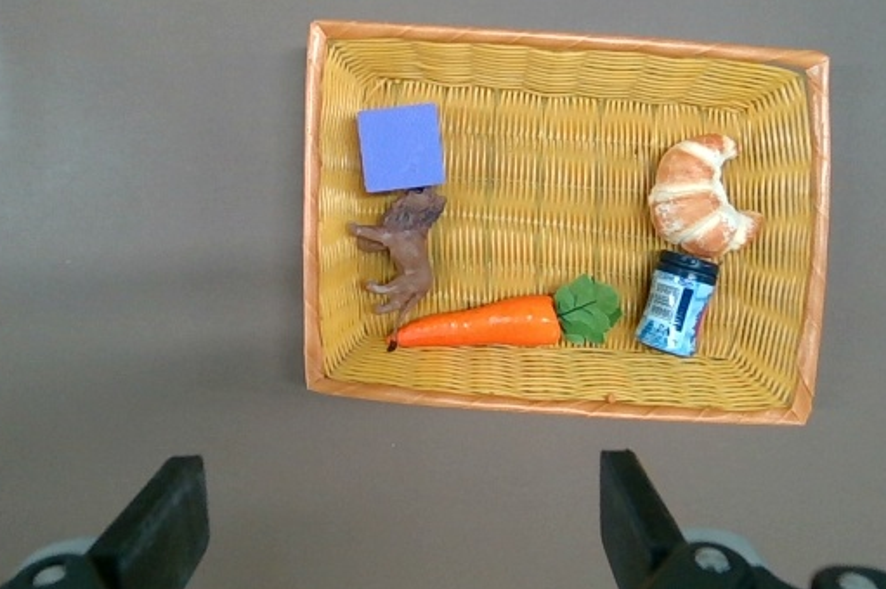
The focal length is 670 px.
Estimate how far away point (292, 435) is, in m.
0.576
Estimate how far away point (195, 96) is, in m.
0.565
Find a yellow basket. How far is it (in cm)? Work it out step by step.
Pixel: (559, 122)
Edges: (304, 208), (826, 239)
Span in the image = sqrt((826 - 304)**2 + (239 - 208)**2) = 523 px
True span ~ 39.8 cm
Depth = focal length * true span / span in the image = 670 * 39.8 / 523 = 51.0 cm
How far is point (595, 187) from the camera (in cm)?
56.0
